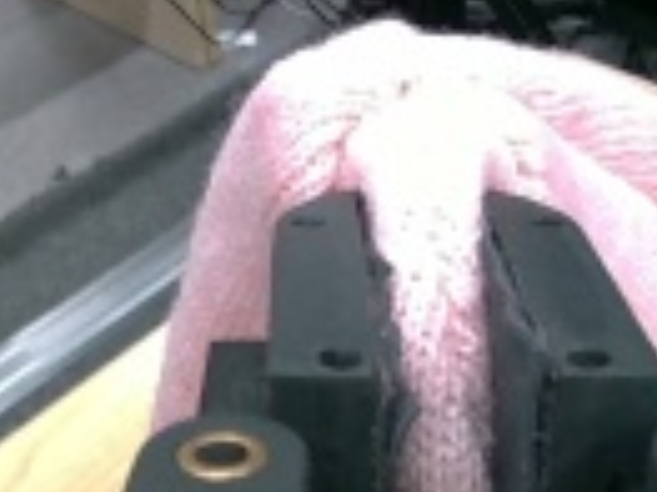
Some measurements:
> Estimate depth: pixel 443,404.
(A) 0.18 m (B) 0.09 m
B
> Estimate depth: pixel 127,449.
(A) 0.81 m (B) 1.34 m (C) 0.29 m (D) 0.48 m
D
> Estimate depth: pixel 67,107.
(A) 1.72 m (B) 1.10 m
A
